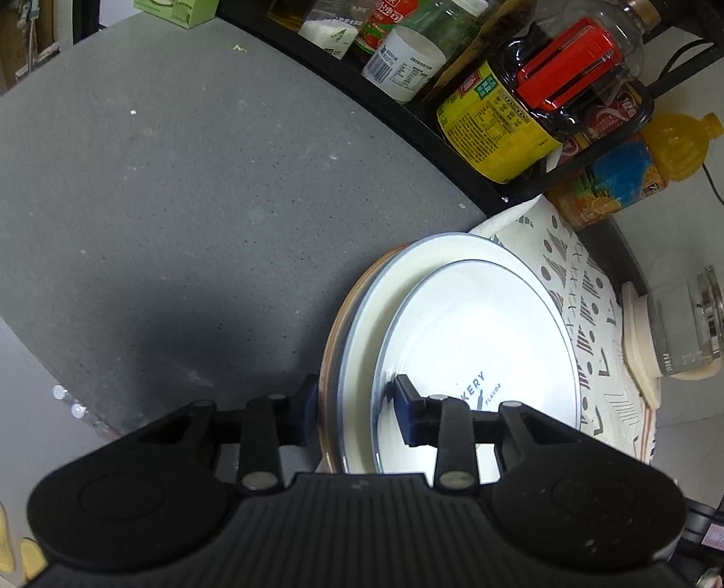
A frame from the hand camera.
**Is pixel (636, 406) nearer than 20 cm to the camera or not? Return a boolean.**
False

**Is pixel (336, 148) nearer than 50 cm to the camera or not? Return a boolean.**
True

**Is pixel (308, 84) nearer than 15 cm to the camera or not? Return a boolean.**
False

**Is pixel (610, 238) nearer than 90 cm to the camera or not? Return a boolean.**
True

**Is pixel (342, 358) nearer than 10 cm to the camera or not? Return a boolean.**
False

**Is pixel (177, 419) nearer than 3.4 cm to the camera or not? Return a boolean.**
False

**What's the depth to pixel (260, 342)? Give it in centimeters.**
17.3

